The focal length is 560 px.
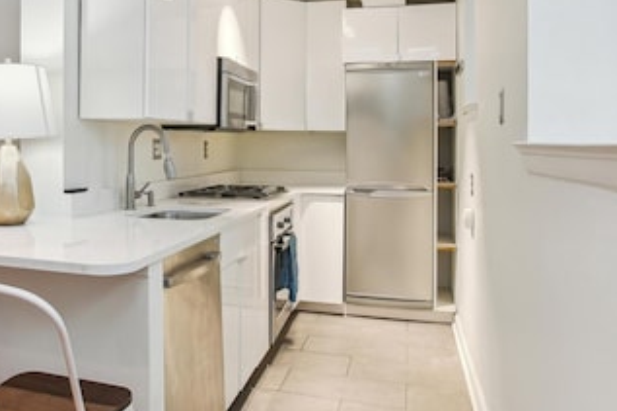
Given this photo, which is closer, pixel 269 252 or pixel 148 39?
pixel 148 39

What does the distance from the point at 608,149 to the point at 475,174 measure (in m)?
1.95

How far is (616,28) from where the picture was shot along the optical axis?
148cm

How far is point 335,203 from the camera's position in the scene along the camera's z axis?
4.26m

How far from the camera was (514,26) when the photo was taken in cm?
175

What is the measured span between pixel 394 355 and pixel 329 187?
1535 millimetres

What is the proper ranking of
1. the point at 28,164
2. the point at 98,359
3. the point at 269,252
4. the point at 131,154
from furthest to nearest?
the point at 269,252 → the point at 131,154 → the point at 28,164 → the point at 98,359

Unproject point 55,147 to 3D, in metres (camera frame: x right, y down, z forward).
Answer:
(-1.07, -0.24, 2.24)

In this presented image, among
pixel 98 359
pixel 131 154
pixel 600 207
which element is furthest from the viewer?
pixel 131 154

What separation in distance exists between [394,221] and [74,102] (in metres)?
2.58

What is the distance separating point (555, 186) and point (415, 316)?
9.62ft

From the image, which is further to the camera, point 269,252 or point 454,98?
point 454,98

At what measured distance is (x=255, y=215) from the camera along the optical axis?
9.64 feet

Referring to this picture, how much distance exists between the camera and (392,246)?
168 inches

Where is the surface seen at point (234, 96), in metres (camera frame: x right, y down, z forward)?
(-0.46, -0.67, 3.39)

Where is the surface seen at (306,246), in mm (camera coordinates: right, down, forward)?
(-44, 281, 4284)

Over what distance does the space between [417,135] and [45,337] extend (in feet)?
10.1

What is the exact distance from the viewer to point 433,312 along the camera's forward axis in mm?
4325

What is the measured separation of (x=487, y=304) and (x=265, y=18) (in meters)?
2.60

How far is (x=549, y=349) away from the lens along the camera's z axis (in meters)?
1.65

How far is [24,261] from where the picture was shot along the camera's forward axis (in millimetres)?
1510

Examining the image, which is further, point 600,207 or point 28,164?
point 28,164

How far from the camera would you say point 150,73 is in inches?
90.2
